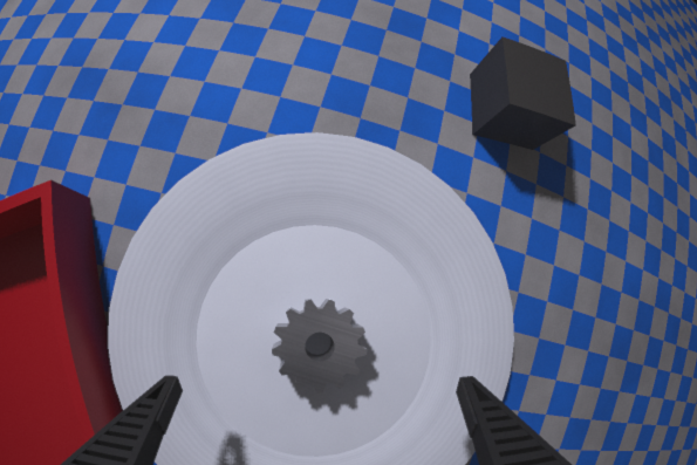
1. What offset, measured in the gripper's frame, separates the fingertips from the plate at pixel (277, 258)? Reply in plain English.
2.1 cm to the left, 2.2 cm up and 6.4 cm forward to get there.
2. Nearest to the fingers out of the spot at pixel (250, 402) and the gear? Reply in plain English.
I'd say the gear.
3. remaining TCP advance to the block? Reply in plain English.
About 8.3 cm, forward only.
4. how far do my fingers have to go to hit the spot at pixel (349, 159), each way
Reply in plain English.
The spot at pixel (349, 159) is 1.4 cm to the right, 6.5 cm up and 8.4 cm forward.
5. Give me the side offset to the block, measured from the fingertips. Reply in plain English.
Something like 9.8 cm to the right.
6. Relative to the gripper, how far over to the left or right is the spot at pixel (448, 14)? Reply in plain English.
Roughly 8.0 cm to the right.
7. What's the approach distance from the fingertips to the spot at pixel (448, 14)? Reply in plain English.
16.2 cm or so.
